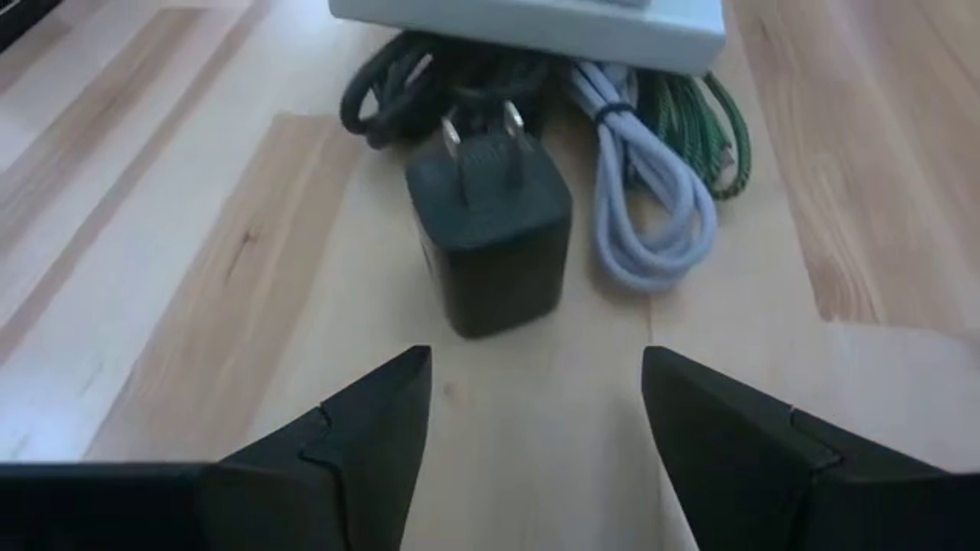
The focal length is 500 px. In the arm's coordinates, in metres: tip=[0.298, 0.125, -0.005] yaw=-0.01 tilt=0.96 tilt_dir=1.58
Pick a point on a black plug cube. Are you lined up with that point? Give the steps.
Black plug cube: pixel (489, 239)
Where the gripper would land, going straight down: (537, 387)
Offset right in the picture ≈ -0.010 m
Offset up in the picture ≈ 0.016 m
Picture right, in the arm's axes = (cos(yaw), sin(yaw)) = (cos(-0.01), sin(-0.01)) = (1.000, -0.010)
Picture up, in the arm's axes = (-sin(yaw), cos(yaw)) = (0.010, 1.000)
Move = offset right · picture right + offset up · picture up = -0.010 · (1.000, -0.010) + 0.016 · (0.010, 1.000) = (-0.010, 0.016) m
Target = tip + move = (0.298, 0.125) + (-0.010, 0.016) = (0.288, 0.141) m
Length of the move = √((-0.010)² + 0.016²) = 0.019 m
Lined up (within 0.02 m)? 0.019 < 0.02, so yes
